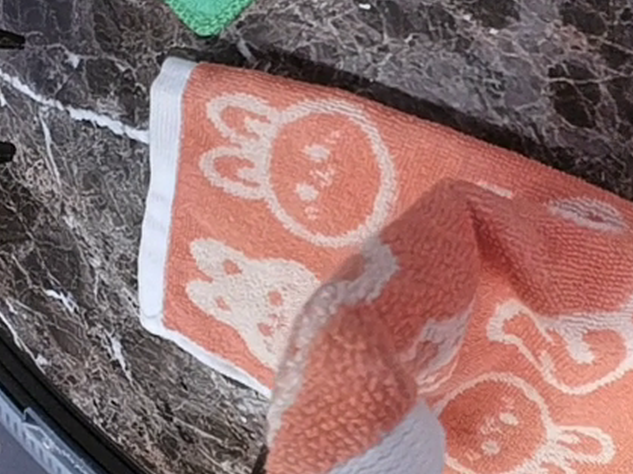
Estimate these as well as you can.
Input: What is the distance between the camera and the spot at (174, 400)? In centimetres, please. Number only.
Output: 25.1
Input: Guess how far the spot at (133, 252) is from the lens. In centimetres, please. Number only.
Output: 22.7
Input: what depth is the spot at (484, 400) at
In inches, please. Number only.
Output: 6.1
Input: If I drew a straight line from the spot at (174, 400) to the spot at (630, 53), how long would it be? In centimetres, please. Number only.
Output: 24.7
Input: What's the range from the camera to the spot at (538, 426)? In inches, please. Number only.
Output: 5.9
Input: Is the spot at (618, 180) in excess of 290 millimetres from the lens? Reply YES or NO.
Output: NO
